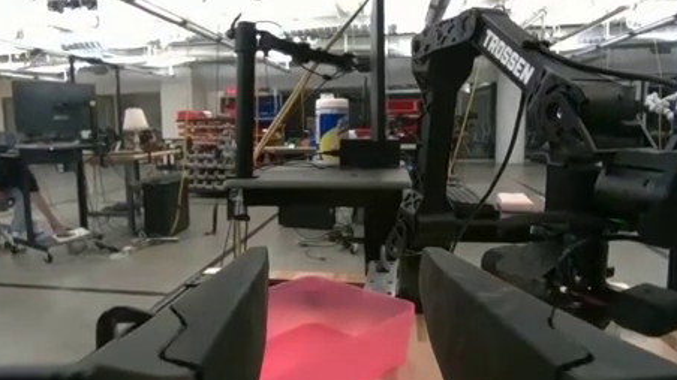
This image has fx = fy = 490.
viewer distance to the point at (117, 24):
4.58 metres
depth of the point at (521, 51):
0.51 metres
Distance (the point at (521, 51), the point at (117, 24)):
4.93 metres
camera depth of the point at (27, 112):
3.60 metres
the point at (330, 23)/the point at (436, 310) farther from lens:
the point at (330, 23)
the point at (53, 17) z distance from camera:
4.49 metres
